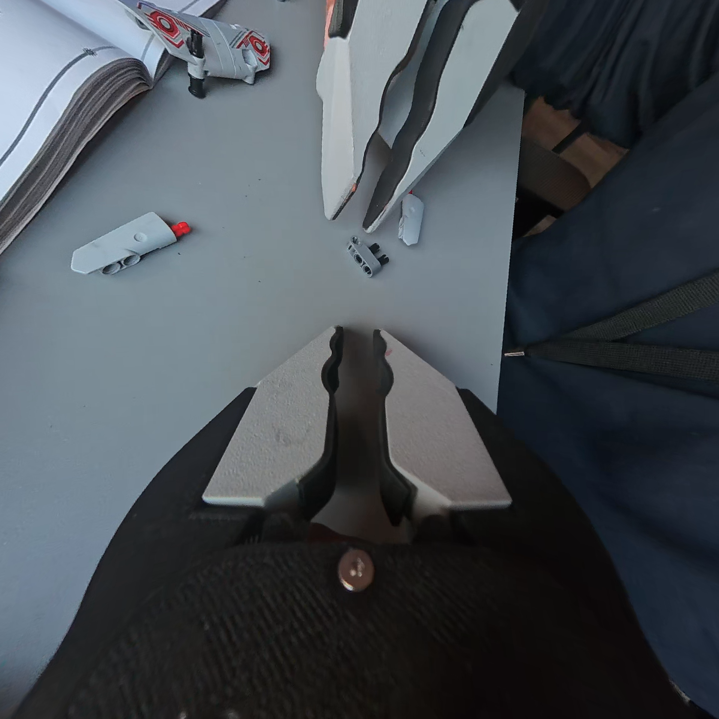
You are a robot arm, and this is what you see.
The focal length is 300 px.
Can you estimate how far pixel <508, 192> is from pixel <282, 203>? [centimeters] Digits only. 18.9
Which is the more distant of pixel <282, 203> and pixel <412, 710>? pixel <282, 203>
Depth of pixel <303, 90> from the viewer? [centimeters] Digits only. 18.7
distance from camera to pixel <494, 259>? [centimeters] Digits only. 21.8
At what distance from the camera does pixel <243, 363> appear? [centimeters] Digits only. 13.4
